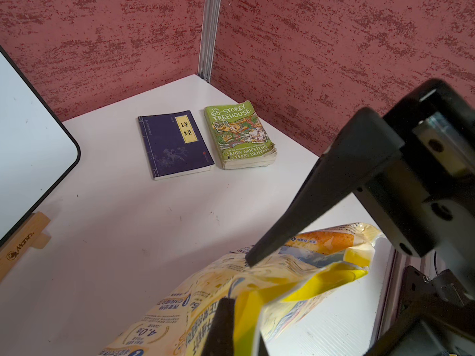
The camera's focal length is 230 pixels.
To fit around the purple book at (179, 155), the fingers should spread 12.9 cm.
